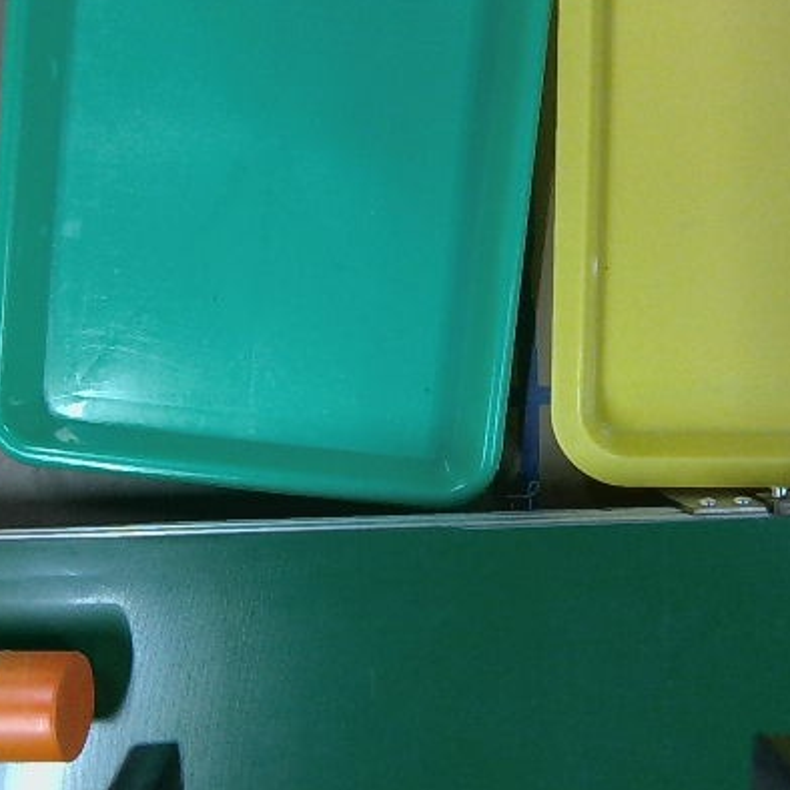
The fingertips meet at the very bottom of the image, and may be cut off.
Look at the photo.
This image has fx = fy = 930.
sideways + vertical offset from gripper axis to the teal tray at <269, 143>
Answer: 72 mm left and 161 mm up.
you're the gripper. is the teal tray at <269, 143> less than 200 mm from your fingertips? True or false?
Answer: False.
